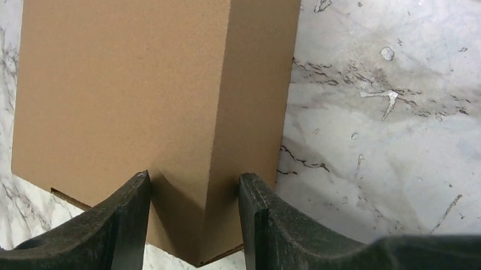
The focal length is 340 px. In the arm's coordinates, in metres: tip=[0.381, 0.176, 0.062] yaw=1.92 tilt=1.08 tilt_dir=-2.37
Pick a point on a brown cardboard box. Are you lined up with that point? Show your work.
Brown cardboard box: at (157, 36)
Where the gripper would land, going straight down: (195, 178)
Gap right in the image ≈ -0.011 m
Gap up in the image ≈ 0.064 m
Image right, in the arm's axes = (cos(yaw), sin(yaw)) = (cos(1.92), sin(1.92)) = (-0.342, 0.940)
Image up, in the arm's axes = (-sin(yaw), cos(yaw)) = (-0.940, -0.342)
Move = gap right × image right + gap up × image up = -0.011 × (-0.342, 0.940) + 0.064 × (-0.940, -0.342) = (-0.056, -0.032) m
New position = tip + move = (0.381, 0.176) + (-0.056, -0.032) = (0.325, 0.144) m
Distance to move = √((-0.056)² + (-0.032)²) = 0.064 m
Lined up (within 0.02 m)? 0.064 ≥ 0.02, so no
